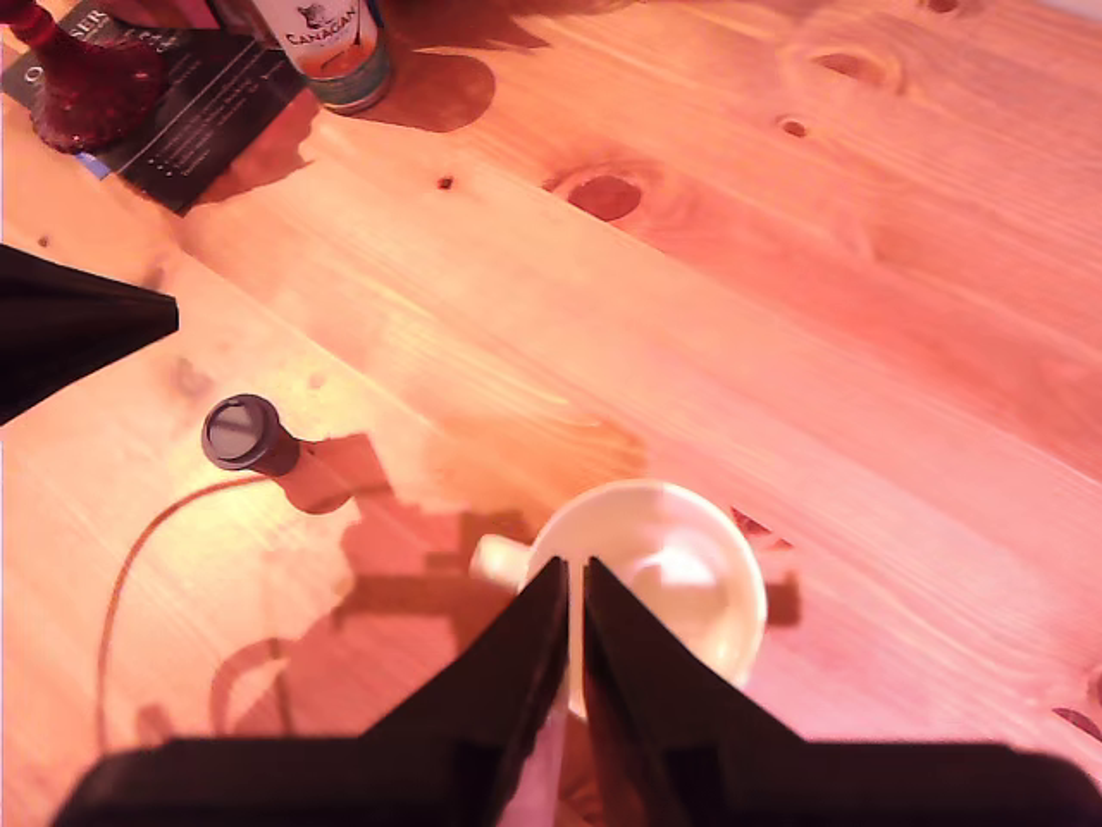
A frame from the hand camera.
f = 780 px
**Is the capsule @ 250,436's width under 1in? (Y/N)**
N

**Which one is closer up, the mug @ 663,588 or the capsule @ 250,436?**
The mug

